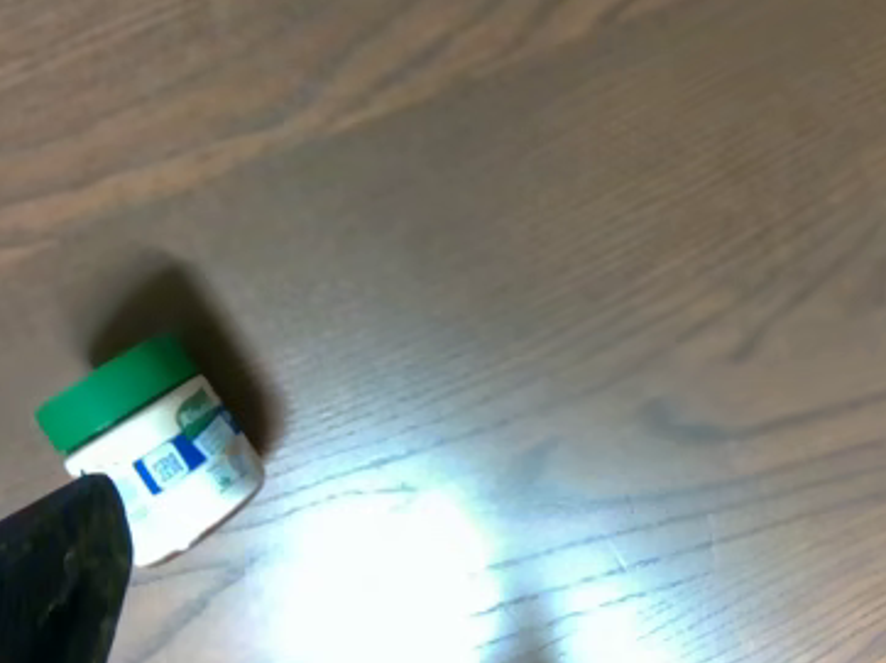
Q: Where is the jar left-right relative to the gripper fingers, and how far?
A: Left 15.3 cm
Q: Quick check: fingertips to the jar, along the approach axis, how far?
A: 19.1 cm
